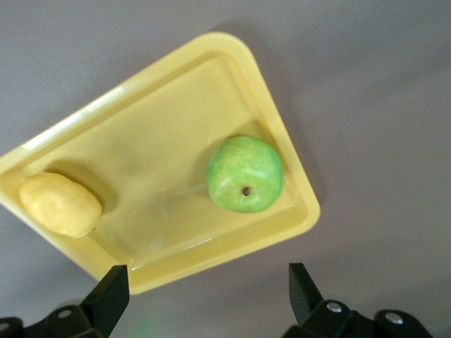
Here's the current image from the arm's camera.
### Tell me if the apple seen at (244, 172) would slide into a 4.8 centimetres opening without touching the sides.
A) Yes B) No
B) No

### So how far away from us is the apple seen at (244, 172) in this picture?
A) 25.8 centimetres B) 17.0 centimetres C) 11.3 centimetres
A) 25.8 centimetres

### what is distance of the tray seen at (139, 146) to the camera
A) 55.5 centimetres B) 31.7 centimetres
B) 31.7 centimetres

